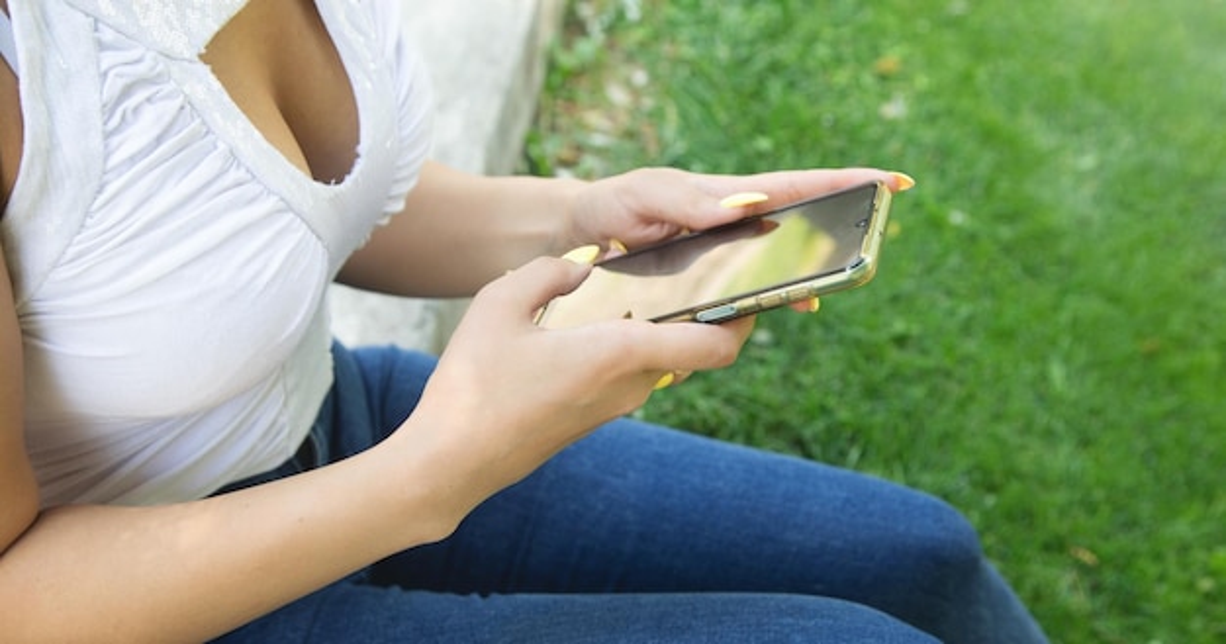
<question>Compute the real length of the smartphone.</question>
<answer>14.5 centimetres</answer>
